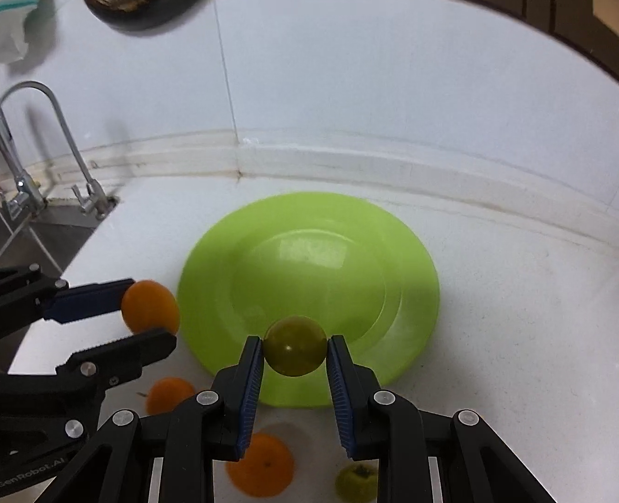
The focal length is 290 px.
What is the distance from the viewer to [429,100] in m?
0.26

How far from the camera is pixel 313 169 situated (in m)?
0.35

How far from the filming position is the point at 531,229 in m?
0.29

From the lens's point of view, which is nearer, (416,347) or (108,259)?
(416,347)

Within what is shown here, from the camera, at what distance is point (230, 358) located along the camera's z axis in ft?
0.61

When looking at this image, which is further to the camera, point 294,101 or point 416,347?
point 294,101

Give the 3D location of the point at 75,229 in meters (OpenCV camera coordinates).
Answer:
(-0.374, -0.041, 0.343)

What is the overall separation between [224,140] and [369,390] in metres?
0.36

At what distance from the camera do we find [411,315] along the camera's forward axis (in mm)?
205

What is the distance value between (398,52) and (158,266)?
0.33m

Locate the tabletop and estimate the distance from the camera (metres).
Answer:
(522,342), 0.194 metres

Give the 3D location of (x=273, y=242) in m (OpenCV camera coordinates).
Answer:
(-0.035, -0.008, 0.273)

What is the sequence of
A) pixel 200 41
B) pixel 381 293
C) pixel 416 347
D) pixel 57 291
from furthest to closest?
pixel 200 41, pixel 381 293, pixel 416 347, pixel 57 291

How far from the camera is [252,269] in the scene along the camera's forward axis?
0.826 feet

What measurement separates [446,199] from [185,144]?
1.190ft

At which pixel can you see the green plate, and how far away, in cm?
(402, 245), 25.2 cm

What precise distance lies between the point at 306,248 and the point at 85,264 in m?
0.27

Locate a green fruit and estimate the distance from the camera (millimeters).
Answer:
(295, 346), 110 millimeters

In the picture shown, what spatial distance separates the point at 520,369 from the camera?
0.582ft

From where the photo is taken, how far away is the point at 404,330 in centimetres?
19.6
